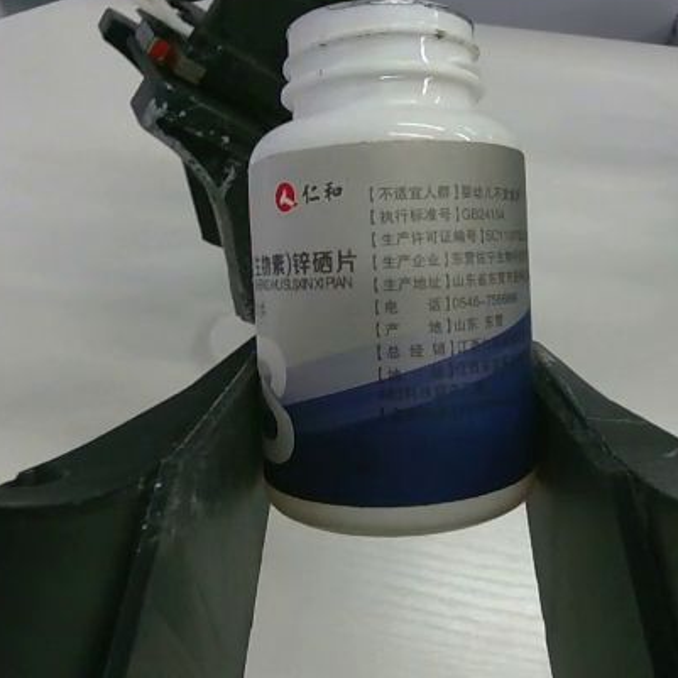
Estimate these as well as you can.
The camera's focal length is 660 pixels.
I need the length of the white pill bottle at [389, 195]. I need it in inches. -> 3.2
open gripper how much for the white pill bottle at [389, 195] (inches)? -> 1.8
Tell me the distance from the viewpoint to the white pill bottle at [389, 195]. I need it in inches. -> 3.9
